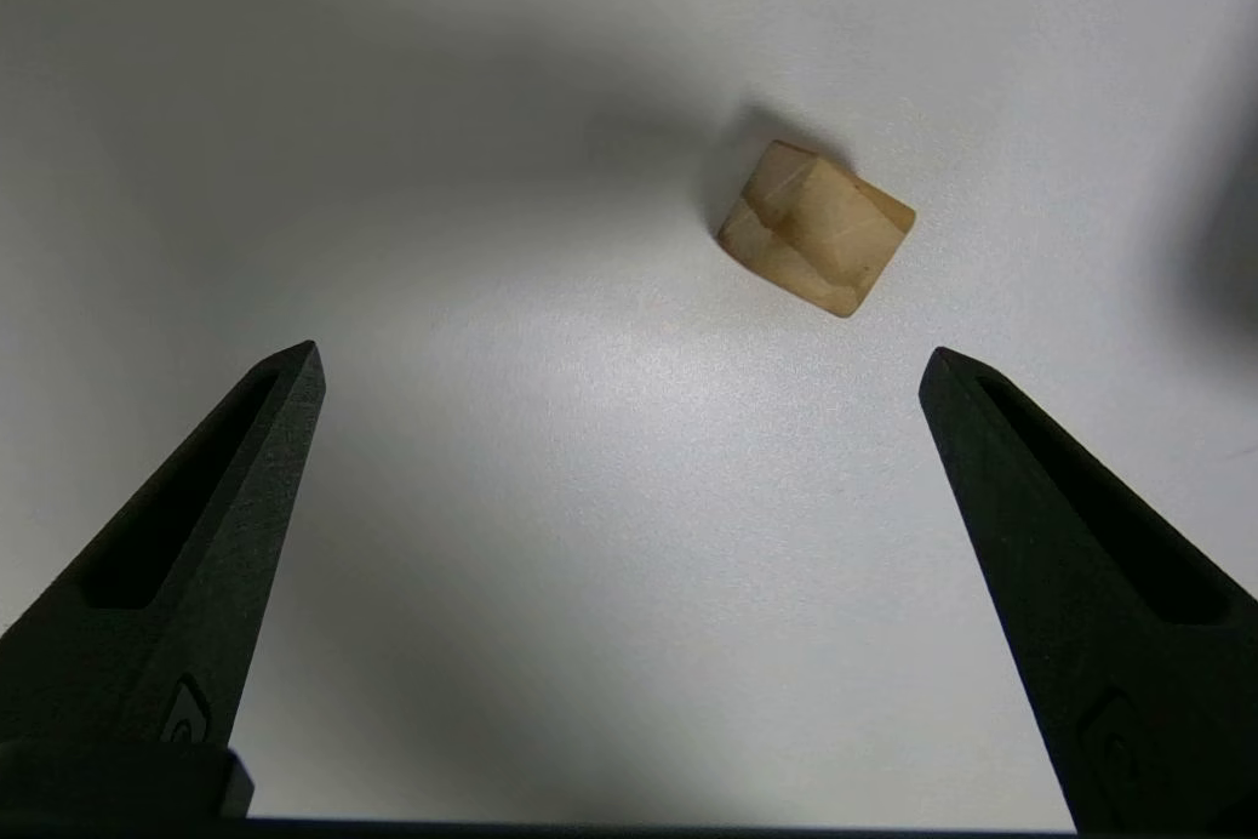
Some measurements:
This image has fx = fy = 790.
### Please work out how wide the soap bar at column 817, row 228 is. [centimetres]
Probably around 3.4 centimetres.

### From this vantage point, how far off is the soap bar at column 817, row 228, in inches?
It's roughly 6.2 inches from the lens.

